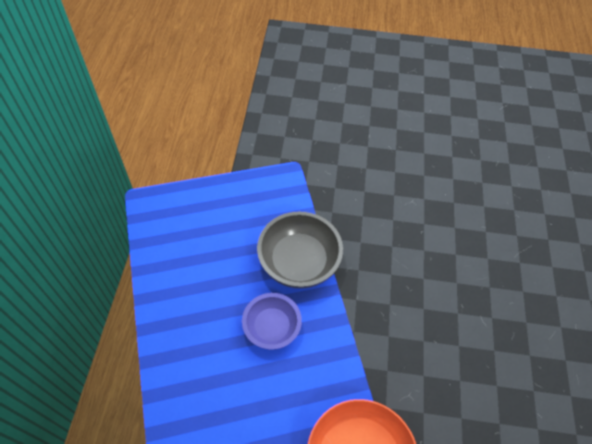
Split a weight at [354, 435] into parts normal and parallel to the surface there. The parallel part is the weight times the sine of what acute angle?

About 0°.

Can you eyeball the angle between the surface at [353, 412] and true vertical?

About 40°.

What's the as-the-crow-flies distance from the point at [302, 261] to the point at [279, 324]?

About 76 millimetres.

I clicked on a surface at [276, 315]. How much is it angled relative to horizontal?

About 0°.

